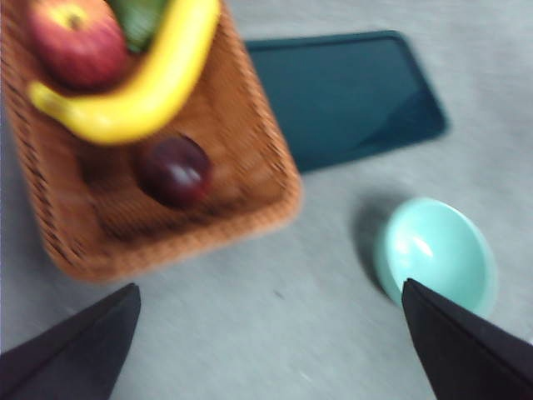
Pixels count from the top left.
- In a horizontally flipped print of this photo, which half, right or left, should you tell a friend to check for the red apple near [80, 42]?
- Right
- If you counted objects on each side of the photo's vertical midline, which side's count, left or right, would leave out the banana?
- Right
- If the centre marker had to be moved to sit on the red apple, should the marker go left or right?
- Left
